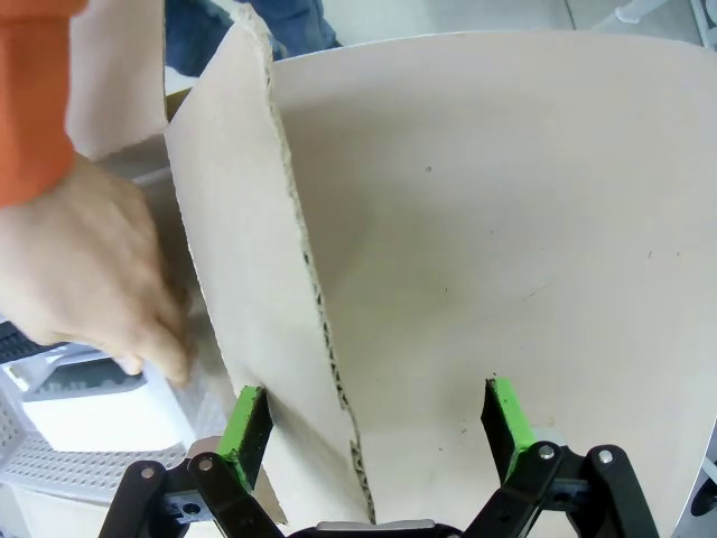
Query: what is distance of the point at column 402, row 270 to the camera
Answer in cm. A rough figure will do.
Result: 29 centimeters
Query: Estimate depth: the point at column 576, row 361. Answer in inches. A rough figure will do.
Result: 12 inches
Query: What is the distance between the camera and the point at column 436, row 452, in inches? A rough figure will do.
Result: 13 inches
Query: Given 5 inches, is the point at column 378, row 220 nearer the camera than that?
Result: Nope
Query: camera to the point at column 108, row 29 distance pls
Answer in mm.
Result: 177 millimeters
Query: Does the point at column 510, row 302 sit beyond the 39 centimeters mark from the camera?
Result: Nope
